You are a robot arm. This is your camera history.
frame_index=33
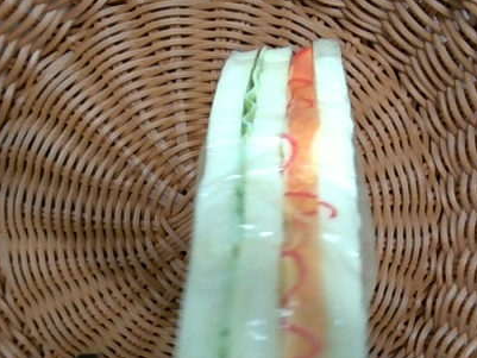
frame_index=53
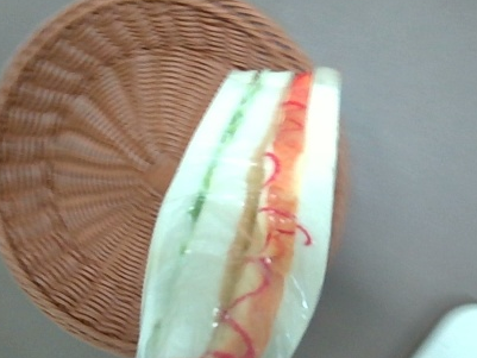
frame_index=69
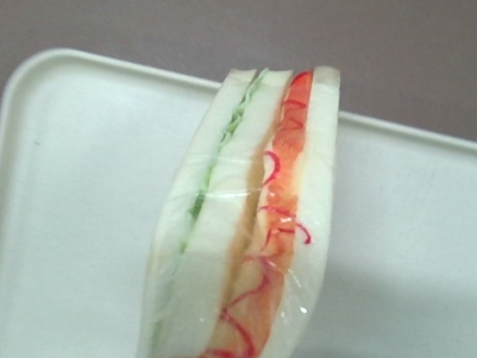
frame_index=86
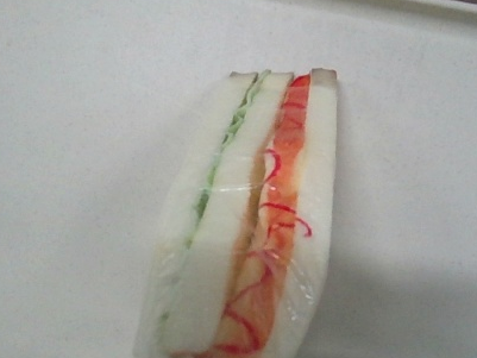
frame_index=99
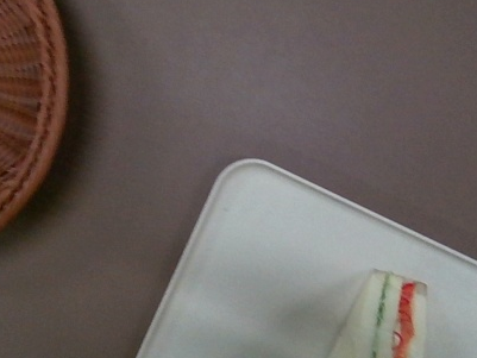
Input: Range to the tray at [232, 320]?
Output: about 39.6 cm
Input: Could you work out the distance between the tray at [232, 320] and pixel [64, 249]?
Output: about 16.2 cm
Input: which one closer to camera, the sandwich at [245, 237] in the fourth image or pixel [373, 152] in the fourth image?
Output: the sandwich at [245, 237] in the fourth image
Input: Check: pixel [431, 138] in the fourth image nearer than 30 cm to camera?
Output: yes
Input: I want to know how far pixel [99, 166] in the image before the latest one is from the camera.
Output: about 21.7 cm
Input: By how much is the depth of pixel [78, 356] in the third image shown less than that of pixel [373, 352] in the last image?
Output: 7.4 cm
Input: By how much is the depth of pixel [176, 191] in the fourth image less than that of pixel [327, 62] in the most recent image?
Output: 23.6 cm
